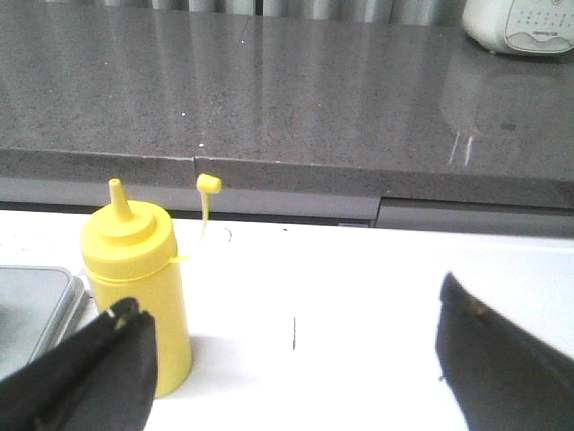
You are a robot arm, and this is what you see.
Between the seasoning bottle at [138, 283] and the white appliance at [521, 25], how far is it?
79.0 cm

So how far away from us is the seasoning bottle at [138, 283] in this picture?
28.7 cm

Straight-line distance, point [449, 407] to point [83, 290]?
35.4 cm

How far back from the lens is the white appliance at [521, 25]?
77.5 cm

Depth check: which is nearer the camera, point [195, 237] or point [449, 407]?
point [449, 407]

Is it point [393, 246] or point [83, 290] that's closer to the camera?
point [83, 290]

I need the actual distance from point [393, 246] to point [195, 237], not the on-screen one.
24.1 cm

